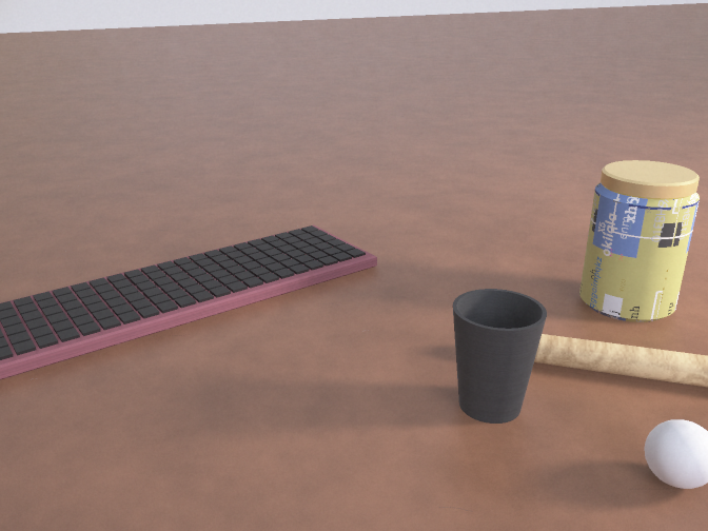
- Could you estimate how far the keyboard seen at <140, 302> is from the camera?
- 65.1 cm
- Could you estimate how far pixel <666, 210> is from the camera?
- 60.5 cm
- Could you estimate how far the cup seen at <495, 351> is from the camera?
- 47.6 cm
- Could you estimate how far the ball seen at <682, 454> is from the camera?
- 42.9 cm
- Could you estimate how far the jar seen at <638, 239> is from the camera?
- 61.9 cm
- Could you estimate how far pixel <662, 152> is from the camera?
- 124.1 cm
